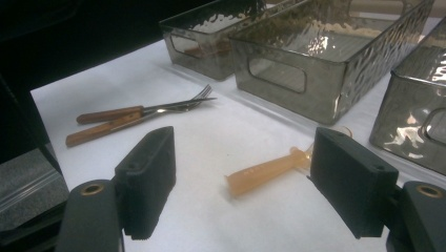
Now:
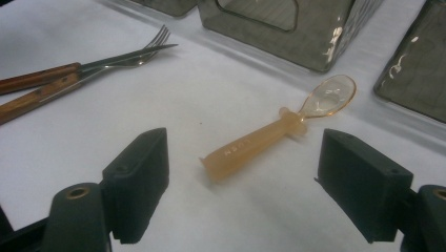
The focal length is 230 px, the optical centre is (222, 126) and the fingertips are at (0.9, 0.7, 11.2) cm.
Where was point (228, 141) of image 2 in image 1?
[248, 166]
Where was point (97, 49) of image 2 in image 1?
[156, 98]
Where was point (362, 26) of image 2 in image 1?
[363, 94]
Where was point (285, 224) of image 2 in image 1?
[288, 234]
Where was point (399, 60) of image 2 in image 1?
[383, 116]
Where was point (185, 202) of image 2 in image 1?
[209, 210]
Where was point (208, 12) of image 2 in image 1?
[243, 77]
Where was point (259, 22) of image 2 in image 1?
[279, 86]
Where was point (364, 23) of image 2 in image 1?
[364, 92]
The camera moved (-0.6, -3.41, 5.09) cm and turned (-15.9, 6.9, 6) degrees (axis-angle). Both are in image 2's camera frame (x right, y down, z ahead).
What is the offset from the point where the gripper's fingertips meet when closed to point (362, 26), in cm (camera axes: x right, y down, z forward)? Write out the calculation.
In image 1: (363, 94)
Lens distortion: small
With the camera's turn undone = (363, 94) rotated by (15.9, -6.9, -6) degrees = (330, 15)
Disparity in x = 330 − 362 = -32 px
Pixels from centre = 330 − 222 = 108 px
Depth = (focal length × move right − pixels from centre × move ahead) / disparity = (230 × (-0.6) − 108 × 5.09) / (-32) = (-138 − 549.72) / (-32) = -687.72 / (-32) = 21.5 cm
Right of the camera = (x − centre x) × depth / focal length = (362 − 222) × 21.5 / 230 = 13.1 cm
Down from the camera = (y − centre y) × depth / focal length = (26 − 126) × 21.5 / 230 = -9.3 cm
Offset = (right, down, depth) − fingertips = (13.1, -9.3, 21.5) − (0.9, 0.7, 11.2) = (12.2, -10.0, 10.3) cm
Is that point where the fingertips would close? no
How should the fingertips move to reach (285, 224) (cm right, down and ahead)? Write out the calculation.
In image 1: (288, 234)
Lens distortion: small
With the camera's turn undone = (288, 234) rotated by (15.9, -6.9, -6) degrees = (261, 157)
Disparity in y = 157 − 224 = -67 px
Pixels from centre = 157 − 126 = 31 px
Depth = (focal length × move down − pixels from centre × move ahead) / disparity = (230 × (-3.41) − 31 × 5.09) / (-67) = (-784.3 − 157.79) / (-67) = -942.09 / (-67) = 14.1 cm
Right of the camera = (x − centre x) × depth / focal length = (285 − 222) × 14.1 / 230 = 3.9 cm
Down from the camera = (y − centre y) × depth / focal length = (224 − 126) × 14.1 / 230 = 6.0 cm
Offset = (right, down, depth) − fingertips = (3.9, 6.0, 14.1) − (0.9, 0.7, 11.2) = (3.0, 5.3, 2.9) cm
Is that point where the fingertips would close? no
